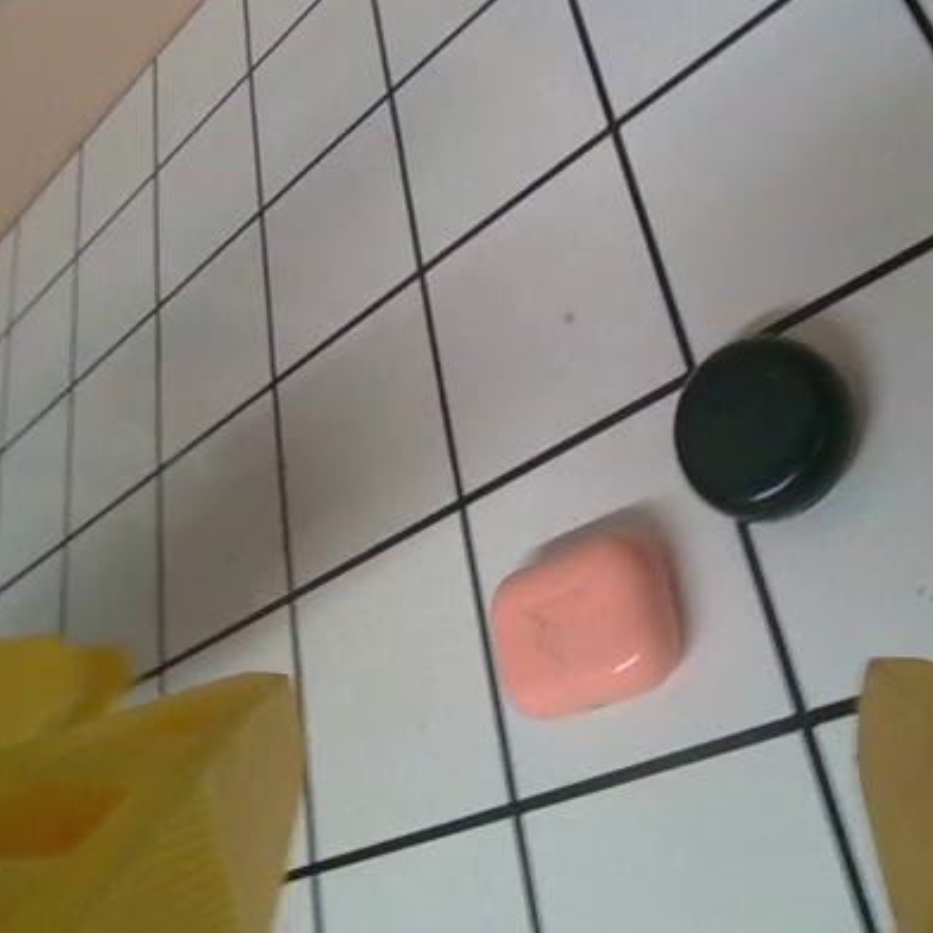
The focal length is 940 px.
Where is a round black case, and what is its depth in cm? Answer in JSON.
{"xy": [767, 427], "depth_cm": 23.7}
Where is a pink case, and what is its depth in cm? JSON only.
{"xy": [589, 622], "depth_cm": 25.7}
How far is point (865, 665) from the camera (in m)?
0.227
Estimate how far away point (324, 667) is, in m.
0.356
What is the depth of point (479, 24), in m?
0.394
